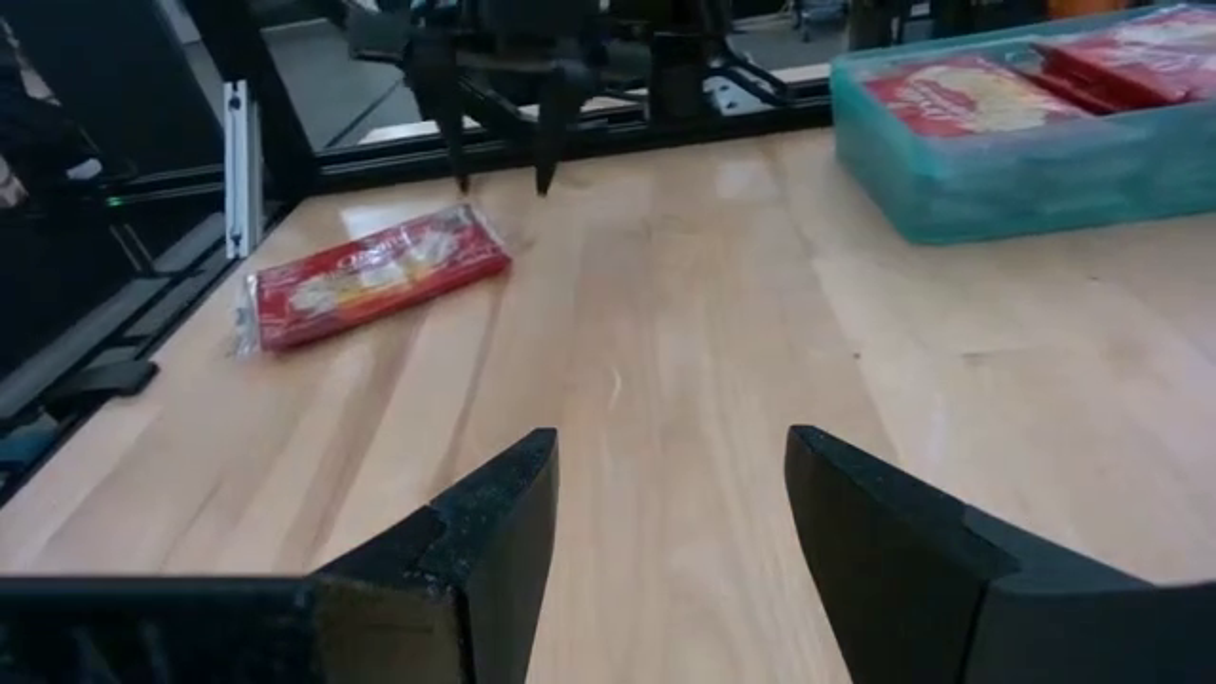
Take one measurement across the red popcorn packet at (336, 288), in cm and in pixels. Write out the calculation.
True span ≈ 17.3 cm
Edges: (238, 322), (495, 235)
Apparent span = √((495 − 238)² + (322 − 235)²) = 271 px
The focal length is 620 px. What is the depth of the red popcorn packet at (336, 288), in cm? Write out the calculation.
Depth = focal length × true span ÷ apparent span = 620 × 17.3 ÷ 271 = 39.6 cm
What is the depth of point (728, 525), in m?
0.230
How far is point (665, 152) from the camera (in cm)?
52.8
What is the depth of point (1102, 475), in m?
0.222
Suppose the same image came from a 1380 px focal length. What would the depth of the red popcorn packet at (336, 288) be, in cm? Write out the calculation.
Depth = focal length × true span ÷ apparent span = 1380 × 17.3 ÷ 271 = 88.1 cm
